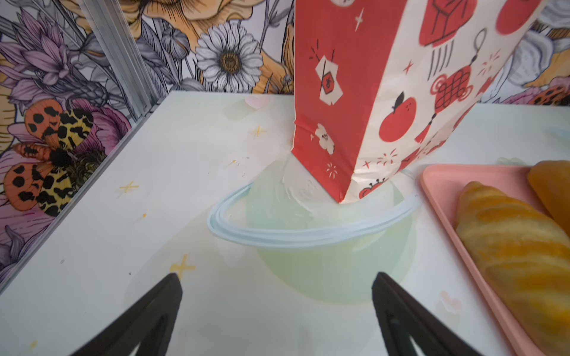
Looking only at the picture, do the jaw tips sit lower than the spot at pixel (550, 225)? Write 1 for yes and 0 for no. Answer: 1
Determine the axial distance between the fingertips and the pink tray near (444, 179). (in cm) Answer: 16.6
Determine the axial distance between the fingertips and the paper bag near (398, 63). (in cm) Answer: 8.5
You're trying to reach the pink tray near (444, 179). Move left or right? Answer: right
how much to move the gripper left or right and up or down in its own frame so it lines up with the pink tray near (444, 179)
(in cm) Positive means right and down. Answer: (21.6, 3.8)
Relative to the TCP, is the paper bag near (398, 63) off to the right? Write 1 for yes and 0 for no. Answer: 1
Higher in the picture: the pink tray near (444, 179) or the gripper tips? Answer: the pink tray near (444, 179)
